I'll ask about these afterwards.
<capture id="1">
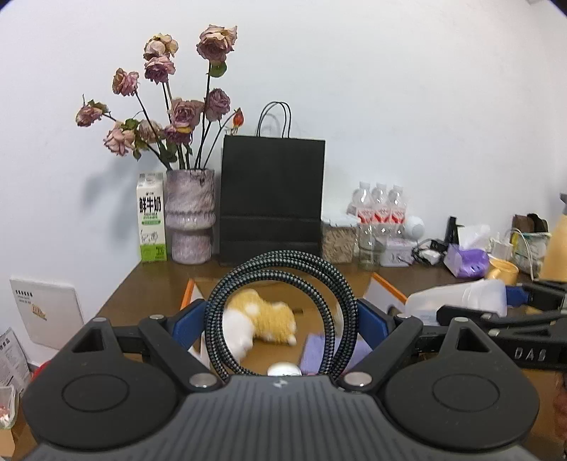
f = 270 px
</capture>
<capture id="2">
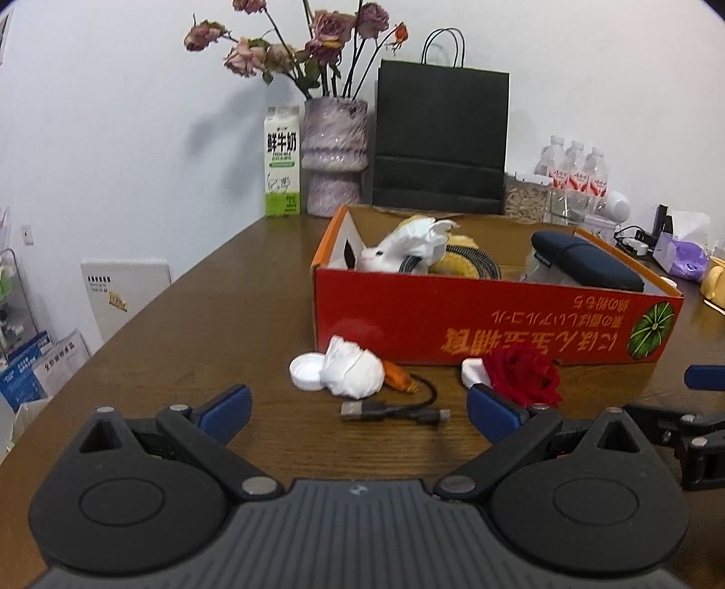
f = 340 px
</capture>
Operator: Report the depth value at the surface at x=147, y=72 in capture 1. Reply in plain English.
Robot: From where the picture was taken, the surface at x=147, y=72 in capture 1 is about 0.384 m away.
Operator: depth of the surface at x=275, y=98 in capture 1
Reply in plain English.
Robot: Relative to the camera, the surface at x=275, y=98 in capture 1 sits at a depth of 0.674 m.
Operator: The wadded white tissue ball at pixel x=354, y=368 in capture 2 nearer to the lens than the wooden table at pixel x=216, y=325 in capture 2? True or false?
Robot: True
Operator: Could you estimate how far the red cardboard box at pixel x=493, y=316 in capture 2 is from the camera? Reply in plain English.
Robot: The red cardboard box at pixel x=493, y=316 in capture 2 appears at a camera distance of 0.214 m.
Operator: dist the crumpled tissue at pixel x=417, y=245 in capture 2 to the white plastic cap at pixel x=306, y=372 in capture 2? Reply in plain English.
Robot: Measured point to point, the crumpled tissue at pixel x=417, y=245 in capture 2 and the white plastic cap at pixel x=306, y=372 in capture 2 are 0.141 m apart.
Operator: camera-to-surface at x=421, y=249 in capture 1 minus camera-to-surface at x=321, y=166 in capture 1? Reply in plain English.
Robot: The depth gap between the surface at x=321, y=166 in capture 1 and the farther surface at x=421, y=249 in capture 1 is 0.186 m.
